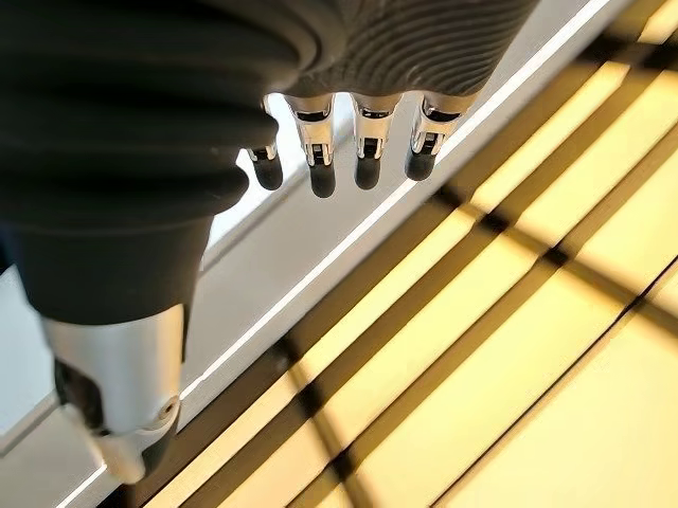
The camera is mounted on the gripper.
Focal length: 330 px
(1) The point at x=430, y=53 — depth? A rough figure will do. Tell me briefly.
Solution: Around 9 cm.
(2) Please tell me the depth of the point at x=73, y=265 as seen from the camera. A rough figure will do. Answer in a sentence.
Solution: I'd estimate 8 cm.
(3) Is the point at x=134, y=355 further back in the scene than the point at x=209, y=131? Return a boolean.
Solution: true
